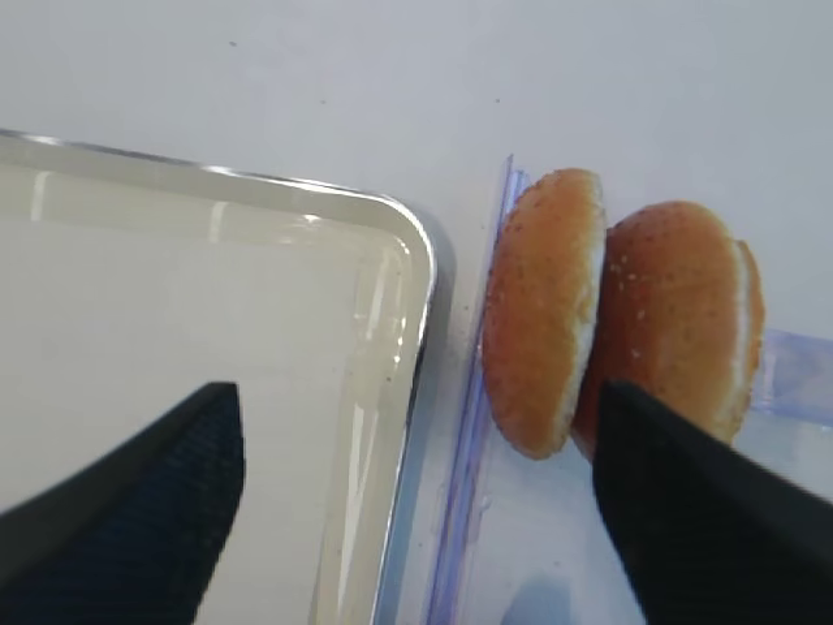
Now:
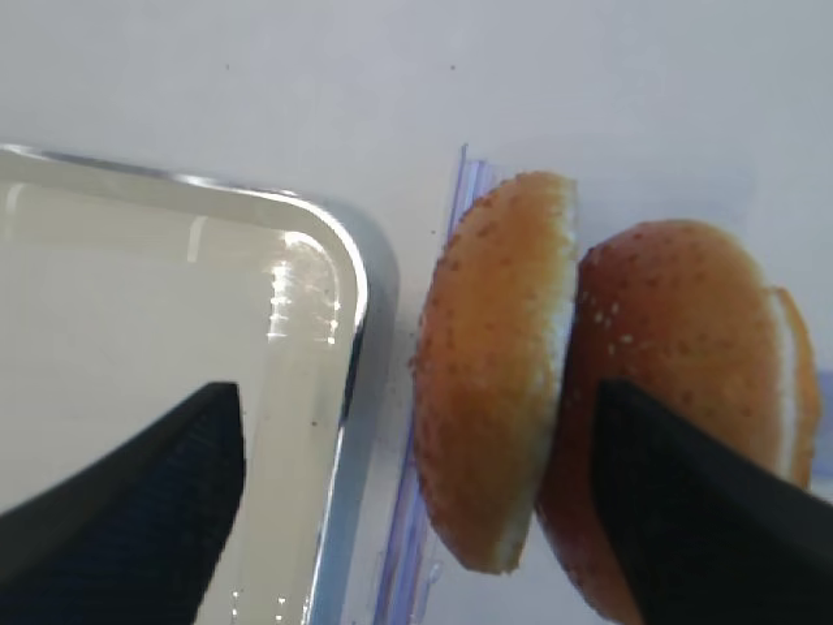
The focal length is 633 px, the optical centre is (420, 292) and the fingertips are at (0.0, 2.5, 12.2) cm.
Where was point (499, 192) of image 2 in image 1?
[544, 180]
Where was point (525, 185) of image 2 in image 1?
[564, 175]
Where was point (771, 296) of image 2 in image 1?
[732, 242]
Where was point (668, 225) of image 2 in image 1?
[665, 203]
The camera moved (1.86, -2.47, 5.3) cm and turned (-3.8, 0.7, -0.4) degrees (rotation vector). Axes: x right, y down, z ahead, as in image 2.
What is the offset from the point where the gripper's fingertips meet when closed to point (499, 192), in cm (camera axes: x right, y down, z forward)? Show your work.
In image 1: (544, 180)
Lens distortion: small
Corrected for the turn = (544, 180) rotated by (3.8, -0.7, 0.4) degrees = (539, 137)
Shift in y = 137 - 192 = -55 px
Pixels from centre = 137 - 292 = -155 px
Depth = (focal length * move down - pixels from centre * move ahead) / shift = (633 * (-2.47) - (-155) * 5.3) / (-55) = (-1563.51 - (-821.5)) / (-55) = -742.01 / (-55) = 13.5 cm
Right of the camera = (x - centre x) * depth / focal length = (499 - 420) * 13.5 / 633 = 1.7 cm
Down from the camera = (y - centre y) * depth / focal length = (192 - 292) * 13.5 / 633 = -2.1 cm
From the fingertips = (right, down, depth) - fingertips = (1.7, -2.1, 13.5) - (0.0, 2.5, 12.2) = (1.7, -4.6, 1.3) cm
Would the fingertips close on that exact spot? no
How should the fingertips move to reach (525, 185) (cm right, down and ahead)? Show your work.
In image 1: (564, 175)
Lens distortion: small
Corrected for the turn = (564, 175) rotated by (3.8, -0.7, 0.4) degrees = (559, 132)
Shift in y = 132 - 185 = -53 px
Pixels from centre = 132 - 292 = -160 px
Depth = (focal length * move down - pixels from centre * move ahead) / shift = (633 * (-2.47) - (-160) * 5.3) / (-53) = (-1563.51 - (-848)) / (-53) = -715.51 / (-53) = 13.5 cm
Right of the camera = (x - centre x) * depth / focal length = (525 - 420) * 13.5 / 633 = 2.2 cm
Down from the camera = (y - centre y) * depth / focal length = (185 - 292) * 13.5 / 633 = -2.3 cm
From the fingertips = (right, down, depth) - fingertips = (2.2, -2.3, 13.5) - (0.0, 2.5, 12.2) = (2.2, -4.8, 1.3) cm
Would the fingertips close on that exact spot? no
